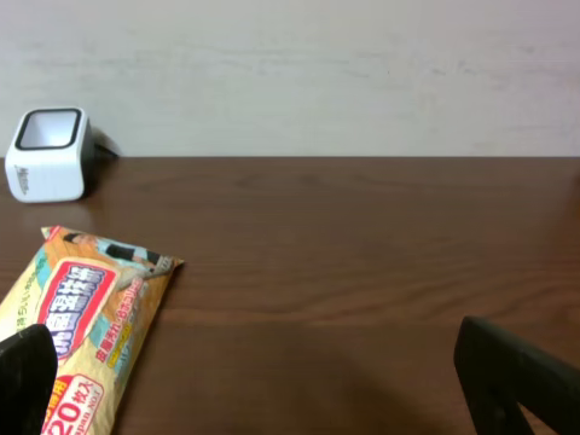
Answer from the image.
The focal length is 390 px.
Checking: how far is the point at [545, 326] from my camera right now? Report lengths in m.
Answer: ~0.330m
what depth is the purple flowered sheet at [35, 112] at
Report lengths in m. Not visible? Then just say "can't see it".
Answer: can't see it
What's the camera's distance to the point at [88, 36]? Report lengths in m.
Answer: ~0.495m
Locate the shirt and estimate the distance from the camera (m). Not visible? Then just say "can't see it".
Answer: can't see it
